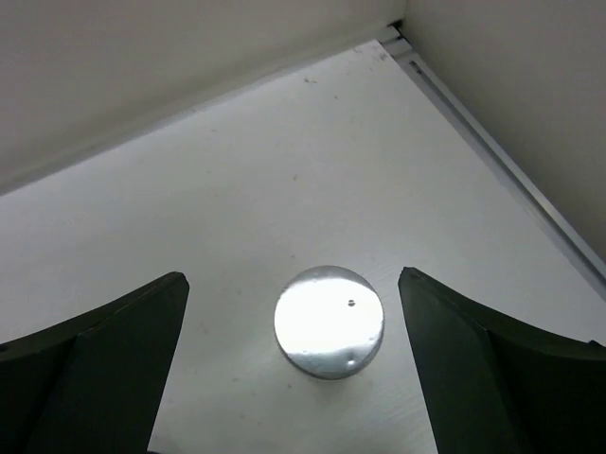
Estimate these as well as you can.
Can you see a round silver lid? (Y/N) Y.
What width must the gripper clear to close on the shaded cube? Not in the image.
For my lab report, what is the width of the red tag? Not in this picture.
